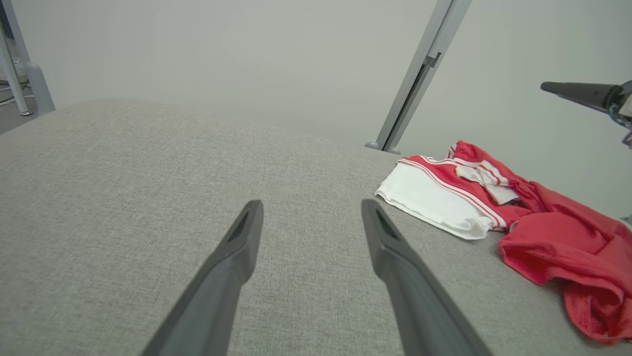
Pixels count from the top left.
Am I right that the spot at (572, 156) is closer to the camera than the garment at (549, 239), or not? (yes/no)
No.
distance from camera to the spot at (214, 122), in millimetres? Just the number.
348
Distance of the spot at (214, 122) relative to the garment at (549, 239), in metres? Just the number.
0.409
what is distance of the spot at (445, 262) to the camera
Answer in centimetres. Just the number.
21.4
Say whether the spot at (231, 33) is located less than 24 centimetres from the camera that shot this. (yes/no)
No.
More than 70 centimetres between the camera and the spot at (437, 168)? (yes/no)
No.
